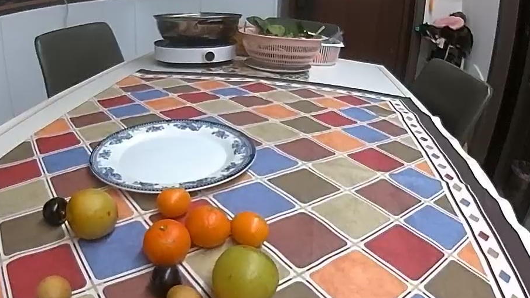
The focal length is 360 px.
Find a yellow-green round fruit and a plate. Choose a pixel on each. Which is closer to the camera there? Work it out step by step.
Yellow-green round fruit: at (243, 271), depth ≈ 24.3 cm
Plate: at (149, 158), depth ≈ 47.0 cm
Depths: 24.3 < 47.0
Closer: yellow-green round fruit
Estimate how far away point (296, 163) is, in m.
0.471
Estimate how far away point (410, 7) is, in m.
1.975
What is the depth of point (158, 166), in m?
0.449
